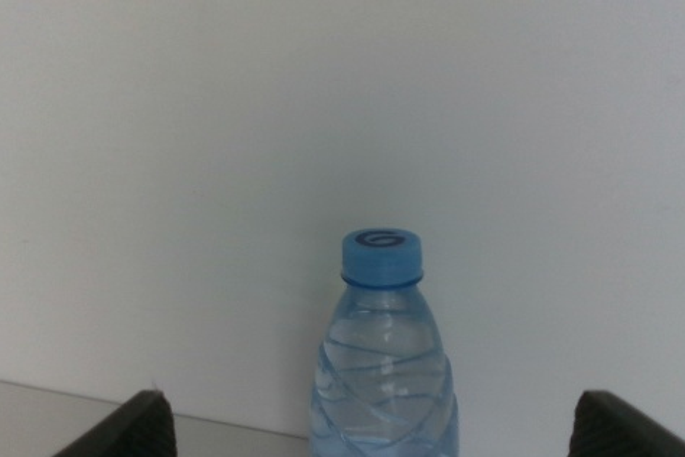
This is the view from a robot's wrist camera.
Query: Based on this wrist cam shot, is the bottle at <385, 434> left of where the TCP is now? Yes or no?
Result: No
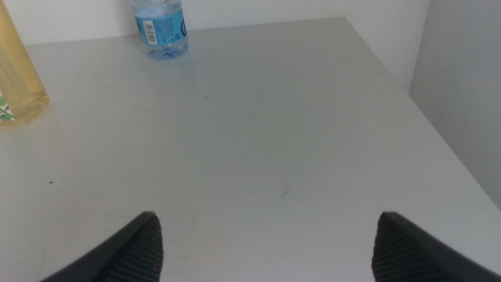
Query: Based on this wrist cam shot, is the bottle at <157, 12> left of where the TCP is now? Yes or no?
Result: Yes
